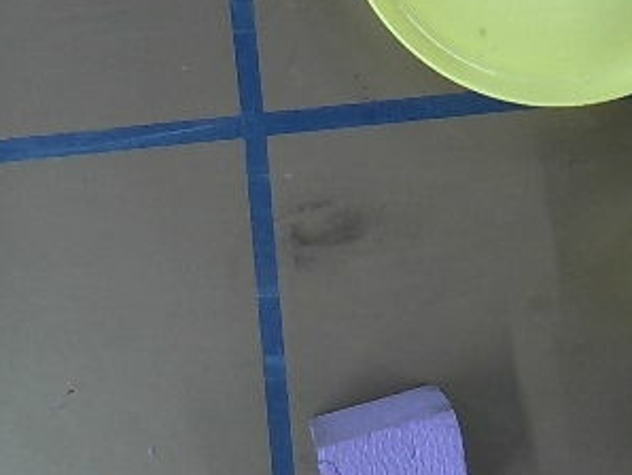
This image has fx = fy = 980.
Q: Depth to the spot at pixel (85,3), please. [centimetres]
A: 42.4
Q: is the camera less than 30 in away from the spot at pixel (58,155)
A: yep
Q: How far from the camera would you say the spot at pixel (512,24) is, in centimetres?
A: 42.6
